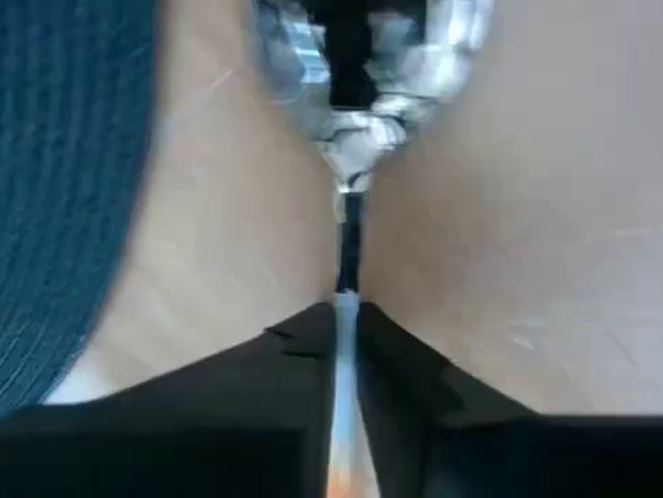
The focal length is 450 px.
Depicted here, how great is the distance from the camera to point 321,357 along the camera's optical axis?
0.248 feet

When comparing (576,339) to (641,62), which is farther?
(576,339)

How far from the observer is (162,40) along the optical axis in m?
0.090

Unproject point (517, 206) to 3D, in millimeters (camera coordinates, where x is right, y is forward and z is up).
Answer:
(40, 100, 9)

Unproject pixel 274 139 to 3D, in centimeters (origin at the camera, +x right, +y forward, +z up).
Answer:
(-1.2, 9.6, 2.4)

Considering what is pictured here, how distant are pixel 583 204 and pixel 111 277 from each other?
11.1 centimetres

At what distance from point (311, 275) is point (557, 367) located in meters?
0.065

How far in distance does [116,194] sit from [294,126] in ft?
0.148

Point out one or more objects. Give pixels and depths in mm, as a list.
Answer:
- spoon (351, 83): 89 mm

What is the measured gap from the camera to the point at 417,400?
0.063 metres

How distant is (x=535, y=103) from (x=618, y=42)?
0.056 feet

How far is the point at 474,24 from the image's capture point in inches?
3.40

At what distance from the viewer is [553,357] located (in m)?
0.112

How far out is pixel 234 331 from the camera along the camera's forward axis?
0.369ft

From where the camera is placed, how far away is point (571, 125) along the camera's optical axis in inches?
3.67

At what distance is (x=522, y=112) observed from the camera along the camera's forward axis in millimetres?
93
